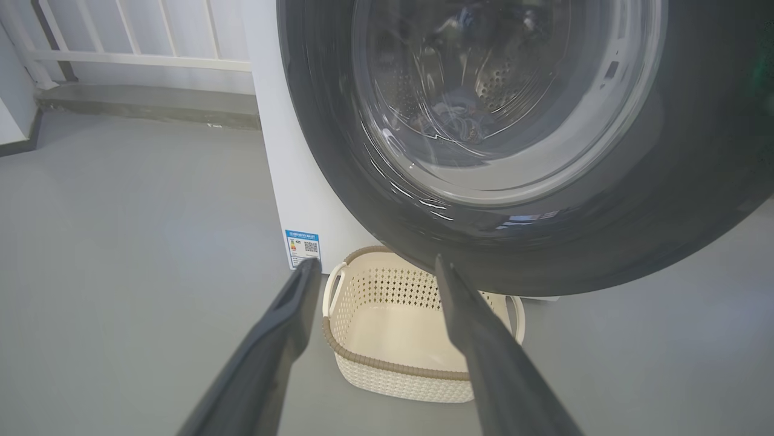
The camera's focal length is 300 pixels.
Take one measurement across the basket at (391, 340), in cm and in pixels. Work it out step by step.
True size ≈ 22.5 cm
Endpoints: (359, 250), (413, 399)
Size in pixels = √((413 − 359)² + (399 − 250)²) = 158 px
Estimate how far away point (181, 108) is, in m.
1.038
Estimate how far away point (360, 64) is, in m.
0.363
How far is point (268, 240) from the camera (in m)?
0.673
